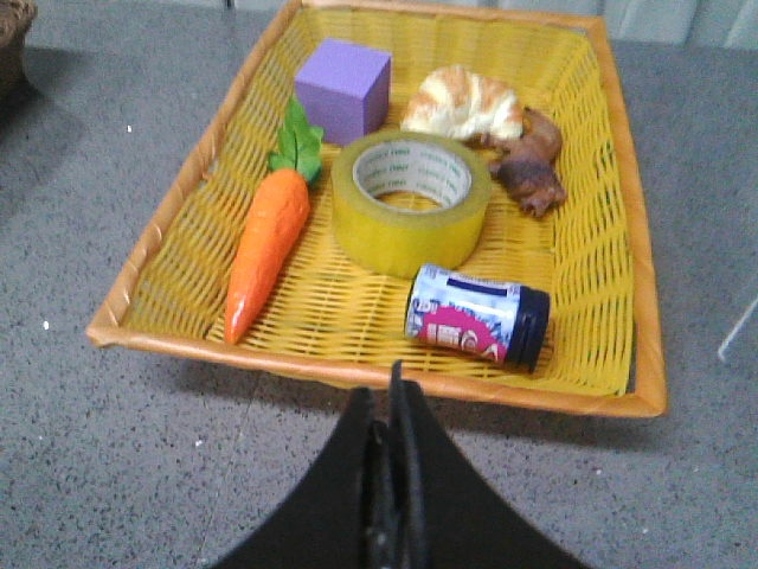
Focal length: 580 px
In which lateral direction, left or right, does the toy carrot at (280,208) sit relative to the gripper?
left

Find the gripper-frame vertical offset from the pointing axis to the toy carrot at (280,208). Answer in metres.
down: 0.029 m

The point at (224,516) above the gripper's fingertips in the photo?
no

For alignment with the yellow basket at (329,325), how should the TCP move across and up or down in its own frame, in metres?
left: 0.034 m and down: 0.094 m

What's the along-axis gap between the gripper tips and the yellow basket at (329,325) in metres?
0.241 m

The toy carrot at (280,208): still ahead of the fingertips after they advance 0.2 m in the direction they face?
yes

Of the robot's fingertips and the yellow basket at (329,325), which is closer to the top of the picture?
the yellow basket at (329,325)

